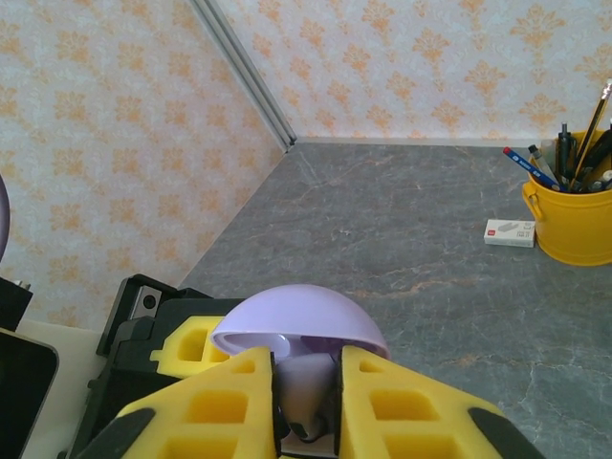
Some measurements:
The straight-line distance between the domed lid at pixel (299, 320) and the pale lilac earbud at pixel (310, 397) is 0.7 in.
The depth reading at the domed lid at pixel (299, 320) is 3.5 in.
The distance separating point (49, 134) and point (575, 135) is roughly 29.3 in.
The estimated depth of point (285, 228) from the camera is 27.6 in.
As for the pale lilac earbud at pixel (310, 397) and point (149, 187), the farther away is point (149, 187).
